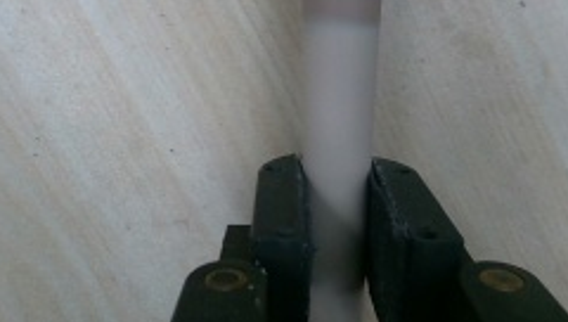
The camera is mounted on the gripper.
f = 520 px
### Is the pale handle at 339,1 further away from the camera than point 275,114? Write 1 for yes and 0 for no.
0

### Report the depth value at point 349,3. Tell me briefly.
Measured from the camera, point 349,3 is 8.0 cm away.

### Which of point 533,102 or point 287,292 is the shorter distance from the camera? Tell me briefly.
In the depth comparison of point 533,102 and point 287,292, the closer one is point 287,292.

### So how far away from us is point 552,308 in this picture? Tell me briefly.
Along the camera's viewing axis, point 552,308 is 6.4 cm out.

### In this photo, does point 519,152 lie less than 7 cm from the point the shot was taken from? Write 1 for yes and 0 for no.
0

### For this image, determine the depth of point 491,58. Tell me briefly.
Point 491,58 has a depth from the camera of 11.7 cm.

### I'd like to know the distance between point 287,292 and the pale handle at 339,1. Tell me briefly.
Point 287,292 and the pale handle at 339,1 sit about 4.5 cm from each other.

